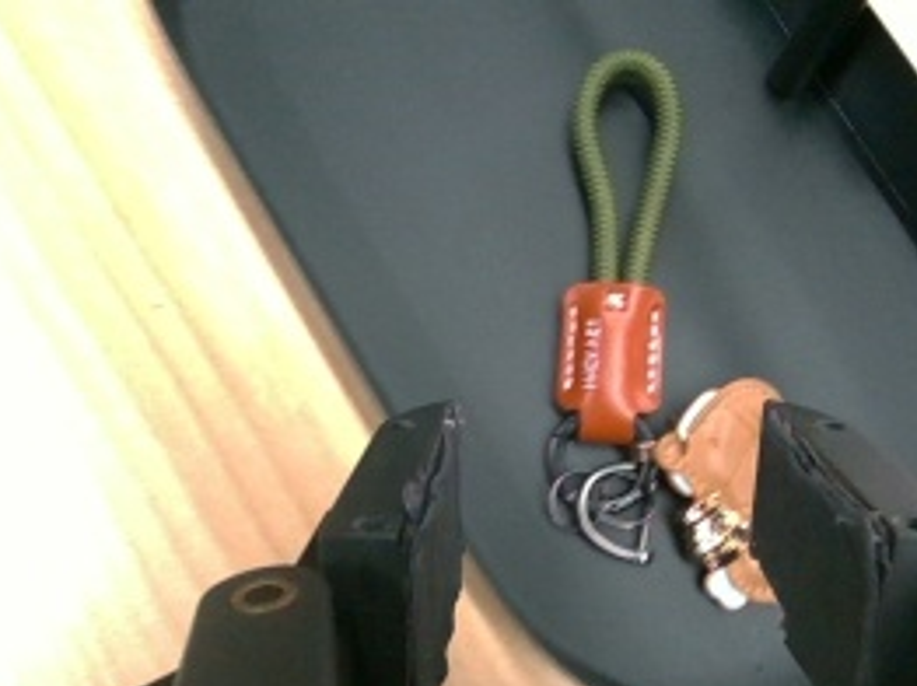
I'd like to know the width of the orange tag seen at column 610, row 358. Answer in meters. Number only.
0.024
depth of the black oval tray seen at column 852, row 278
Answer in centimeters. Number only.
20.9
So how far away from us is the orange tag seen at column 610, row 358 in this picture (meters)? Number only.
0.188
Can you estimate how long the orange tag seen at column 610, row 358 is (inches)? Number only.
1.5
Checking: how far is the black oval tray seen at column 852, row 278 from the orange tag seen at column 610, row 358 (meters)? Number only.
0.075
